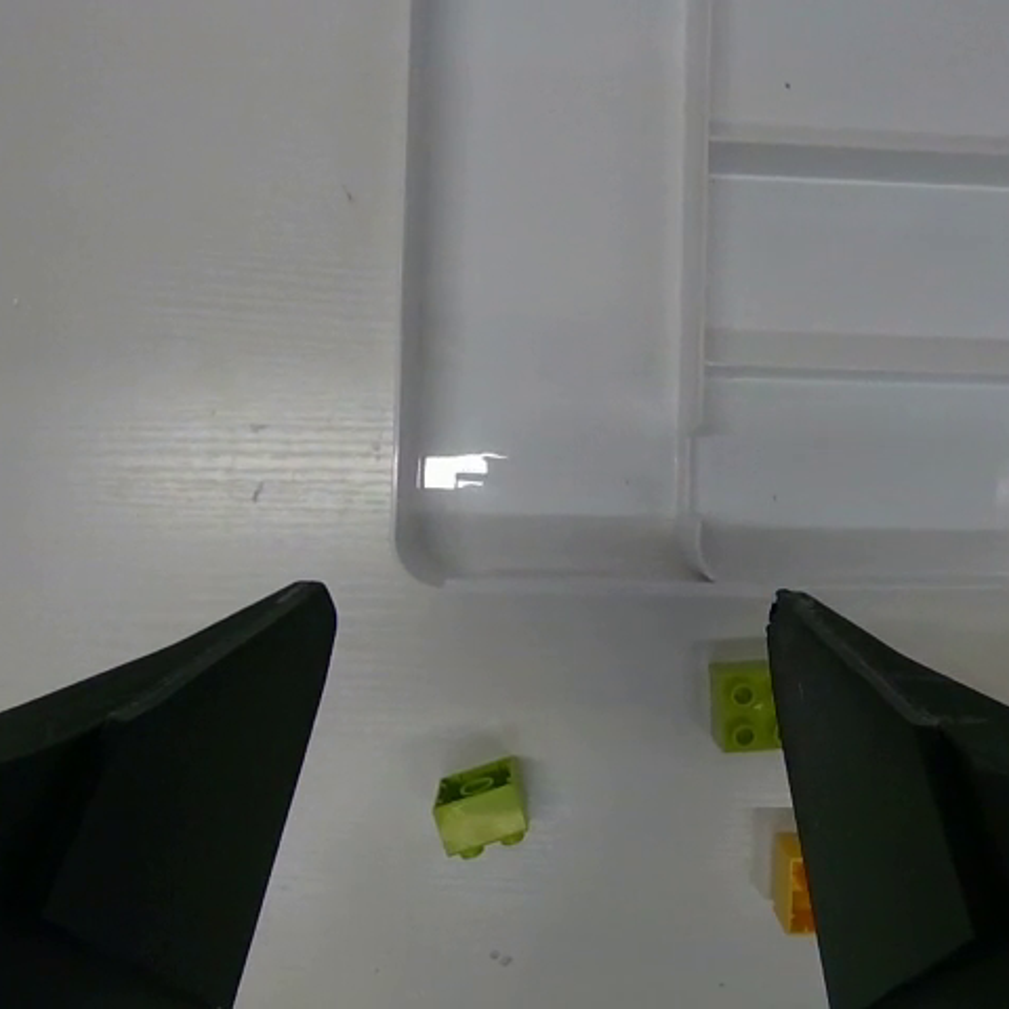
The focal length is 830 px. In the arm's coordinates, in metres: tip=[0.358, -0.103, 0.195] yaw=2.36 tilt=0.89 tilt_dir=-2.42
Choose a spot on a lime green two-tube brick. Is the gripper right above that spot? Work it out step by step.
Lime green two-tube brick: at (478, 804)
Spot straight below the gripper: (520, 555)
Offset right in the image: about -0.015 m
Offset up in the image: about -0.090 m
Image right, in the arm's axes = (cos(yaw), sin(yaw)) = (cos(2.36), sin(2.36)) = (-0.710, 0.704)
Image up, in the arm's axes = (-sin(yaw), cos(yaw)) = (-0.704, -0.710)
Move = offset right * image right + offset up * image up = -0.015 * (-0.710, 0.704) + (-0.090) * (-0.704, -0.710) = (0.074, 0.053) m
Target = tip + move = (0.358, -0.103) + (0.074, 0.053) = (0.432, -0.050) m
Length of the move = sqrt(0.074^2 + 0.053^2) = 0.091 m
Lined up (within 0.02 m)? 0.091 >= 0.02, so no
